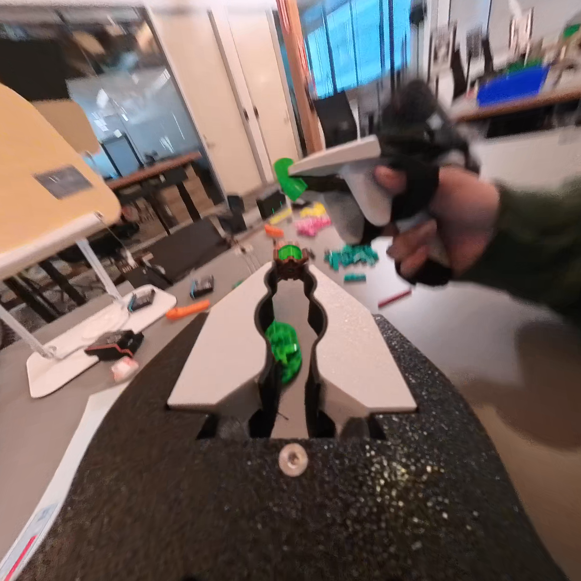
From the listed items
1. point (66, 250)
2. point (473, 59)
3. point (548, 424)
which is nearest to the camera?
point (548, 424)

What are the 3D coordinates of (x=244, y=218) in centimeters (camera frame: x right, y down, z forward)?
(-14.5, -23.0, 77.5)

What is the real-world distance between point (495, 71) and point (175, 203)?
12.783 feet

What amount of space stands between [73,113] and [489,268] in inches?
72.56

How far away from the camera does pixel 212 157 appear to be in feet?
13.213

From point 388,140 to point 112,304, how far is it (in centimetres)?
55.9

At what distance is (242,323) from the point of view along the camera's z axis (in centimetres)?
9.0

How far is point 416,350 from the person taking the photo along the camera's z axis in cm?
8.0

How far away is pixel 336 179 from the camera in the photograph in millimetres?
204

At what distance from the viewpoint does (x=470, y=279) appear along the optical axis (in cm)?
20.9

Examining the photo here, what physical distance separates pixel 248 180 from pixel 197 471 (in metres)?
5.090

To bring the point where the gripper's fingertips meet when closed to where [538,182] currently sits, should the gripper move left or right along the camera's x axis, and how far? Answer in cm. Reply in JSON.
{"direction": "right", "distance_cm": 45.9}

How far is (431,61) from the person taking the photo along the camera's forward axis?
2.183 meters

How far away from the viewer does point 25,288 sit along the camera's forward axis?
4.832 ft

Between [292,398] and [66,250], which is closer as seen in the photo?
[292,398]

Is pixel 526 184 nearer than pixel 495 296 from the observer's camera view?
No

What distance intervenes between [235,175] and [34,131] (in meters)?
4.439

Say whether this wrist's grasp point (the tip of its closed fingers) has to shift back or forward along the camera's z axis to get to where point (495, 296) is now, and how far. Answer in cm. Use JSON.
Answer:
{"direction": "forward", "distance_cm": 11.7}

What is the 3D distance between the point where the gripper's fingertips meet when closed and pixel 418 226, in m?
0.116

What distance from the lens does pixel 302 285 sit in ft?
1.273

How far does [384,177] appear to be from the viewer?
17.5 centimetres

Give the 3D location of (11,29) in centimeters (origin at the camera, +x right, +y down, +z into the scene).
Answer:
(-277.6, -259.5, 242.4)

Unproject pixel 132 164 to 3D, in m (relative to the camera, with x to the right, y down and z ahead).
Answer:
(-1.382, -1.102, 2.131)

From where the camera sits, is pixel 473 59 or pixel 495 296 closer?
pixel 495 296

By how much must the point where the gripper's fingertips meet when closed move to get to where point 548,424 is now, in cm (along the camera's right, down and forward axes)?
(17.8, 10.8, 1.6)

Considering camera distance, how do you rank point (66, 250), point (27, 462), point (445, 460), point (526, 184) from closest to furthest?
1. point (445, 460)
2. point (27, 462)
3. point (526, 184)
4. point (66, 250)

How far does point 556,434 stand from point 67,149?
2.289 ft
